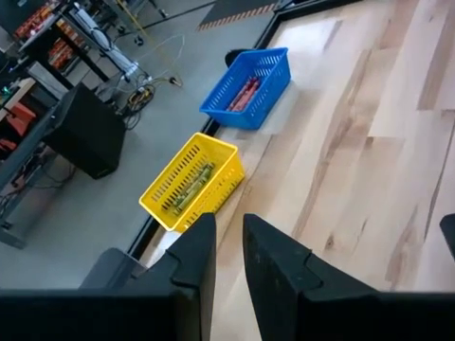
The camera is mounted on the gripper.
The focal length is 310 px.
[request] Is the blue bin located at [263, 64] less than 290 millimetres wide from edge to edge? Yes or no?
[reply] yes
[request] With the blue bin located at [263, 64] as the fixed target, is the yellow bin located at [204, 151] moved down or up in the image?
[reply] up
